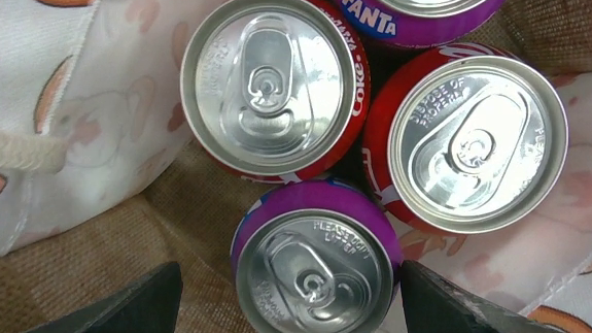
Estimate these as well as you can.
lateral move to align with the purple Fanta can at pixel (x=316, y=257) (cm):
right by 1.0
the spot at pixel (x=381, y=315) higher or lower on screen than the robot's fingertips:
lower
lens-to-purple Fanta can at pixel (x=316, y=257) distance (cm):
13.2
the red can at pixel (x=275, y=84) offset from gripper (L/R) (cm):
left by 0.3
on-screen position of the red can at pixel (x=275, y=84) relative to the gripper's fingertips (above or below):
above
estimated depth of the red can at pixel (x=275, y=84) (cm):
12.4
